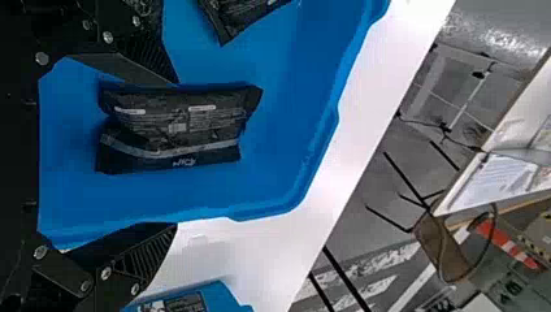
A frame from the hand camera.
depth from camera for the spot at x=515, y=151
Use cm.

85.3 centimetres

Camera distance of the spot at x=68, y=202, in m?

0.223 metres

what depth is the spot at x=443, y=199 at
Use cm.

90.1 centimetres

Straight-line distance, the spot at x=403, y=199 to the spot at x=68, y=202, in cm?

263.2 centimetres

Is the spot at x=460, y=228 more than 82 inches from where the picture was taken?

yep

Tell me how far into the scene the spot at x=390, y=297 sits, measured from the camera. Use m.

4.382 metres

